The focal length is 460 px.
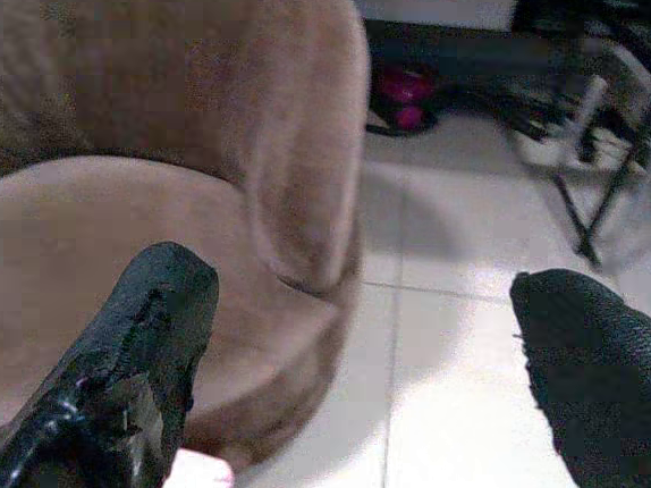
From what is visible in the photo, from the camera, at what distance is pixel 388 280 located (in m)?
1.191

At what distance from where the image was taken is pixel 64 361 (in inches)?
2.46

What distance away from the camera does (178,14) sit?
75.6cm

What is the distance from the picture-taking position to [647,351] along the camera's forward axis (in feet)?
0.221

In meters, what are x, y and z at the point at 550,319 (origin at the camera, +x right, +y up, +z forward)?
(0.043, -0.015, 0.089)

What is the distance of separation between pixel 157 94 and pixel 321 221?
0.439 metres

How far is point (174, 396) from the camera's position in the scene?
0.075 metres

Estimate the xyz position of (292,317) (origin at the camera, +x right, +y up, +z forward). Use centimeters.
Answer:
(-4.5, -9.9, 63.1)

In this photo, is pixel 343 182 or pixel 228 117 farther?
pixel 228 117

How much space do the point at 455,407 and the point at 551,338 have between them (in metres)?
0.931

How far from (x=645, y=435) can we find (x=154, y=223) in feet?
2.419

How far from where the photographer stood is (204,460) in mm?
538

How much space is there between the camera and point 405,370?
998 millimetres

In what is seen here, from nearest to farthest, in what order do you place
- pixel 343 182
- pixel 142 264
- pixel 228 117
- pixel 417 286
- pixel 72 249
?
pixel 142 264
pixel 343 182
pixel 72 249
pixel 228 117
pixel 417 286

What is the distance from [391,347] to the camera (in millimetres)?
1041

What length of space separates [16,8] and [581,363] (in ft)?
3.236

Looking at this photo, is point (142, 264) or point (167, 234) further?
point (167, 234)

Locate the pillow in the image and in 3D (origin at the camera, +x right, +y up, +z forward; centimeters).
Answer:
[196, 482], at (-14.0, -26.0, 50.9)
